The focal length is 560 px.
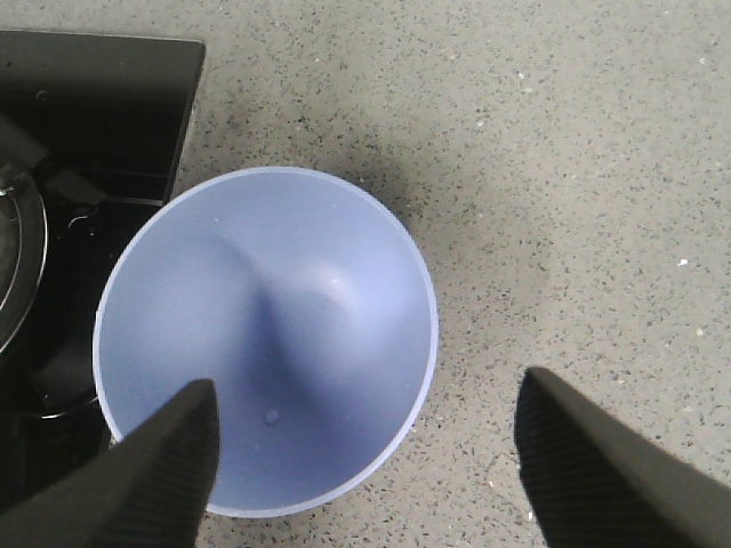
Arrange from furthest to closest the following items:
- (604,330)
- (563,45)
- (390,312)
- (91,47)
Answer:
(91,47) → (563,45) → (604,330) → (390,312)

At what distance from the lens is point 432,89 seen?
0.35 m

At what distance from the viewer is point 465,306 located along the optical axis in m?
0.31

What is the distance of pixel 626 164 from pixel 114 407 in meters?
0.29

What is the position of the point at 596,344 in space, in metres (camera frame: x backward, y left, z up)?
(-0.294, -0.119, -0.043)

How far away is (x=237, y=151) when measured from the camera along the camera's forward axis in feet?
1.13

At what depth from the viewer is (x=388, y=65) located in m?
0.35

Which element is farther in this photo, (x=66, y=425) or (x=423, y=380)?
(x=66, y=425)

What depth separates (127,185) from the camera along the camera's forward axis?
340 mm

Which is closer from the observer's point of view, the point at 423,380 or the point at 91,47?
the point at 423,380

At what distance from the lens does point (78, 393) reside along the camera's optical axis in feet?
1.01

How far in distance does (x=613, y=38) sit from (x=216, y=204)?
0.856 ft

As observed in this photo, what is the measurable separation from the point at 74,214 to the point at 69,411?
0.12 metres

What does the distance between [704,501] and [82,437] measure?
30.9 cm

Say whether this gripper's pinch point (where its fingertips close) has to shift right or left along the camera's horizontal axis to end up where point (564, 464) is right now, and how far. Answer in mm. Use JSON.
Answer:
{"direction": "right", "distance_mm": 33}

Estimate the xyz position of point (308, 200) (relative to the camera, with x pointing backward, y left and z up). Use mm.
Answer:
(-264, 29, 29)

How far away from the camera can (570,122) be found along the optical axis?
332 millimetres

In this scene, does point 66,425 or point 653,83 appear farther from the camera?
point 653,83

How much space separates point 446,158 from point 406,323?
0.404 ft

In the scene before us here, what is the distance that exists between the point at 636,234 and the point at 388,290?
0.484ft

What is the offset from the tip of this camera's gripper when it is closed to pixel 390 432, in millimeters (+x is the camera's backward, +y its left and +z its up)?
(-113, -8, -38)

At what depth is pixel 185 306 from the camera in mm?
286

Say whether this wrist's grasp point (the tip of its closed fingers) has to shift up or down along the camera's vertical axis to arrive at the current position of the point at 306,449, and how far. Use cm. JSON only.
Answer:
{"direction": "down", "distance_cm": 5.8}

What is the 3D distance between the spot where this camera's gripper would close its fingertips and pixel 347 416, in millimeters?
167

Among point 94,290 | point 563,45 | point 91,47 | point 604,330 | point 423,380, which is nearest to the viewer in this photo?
point 423,380

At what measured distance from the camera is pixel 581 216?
0.32m

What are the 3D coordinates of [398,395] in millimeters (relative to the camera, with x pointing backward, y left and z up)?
(-246, -12, -59)
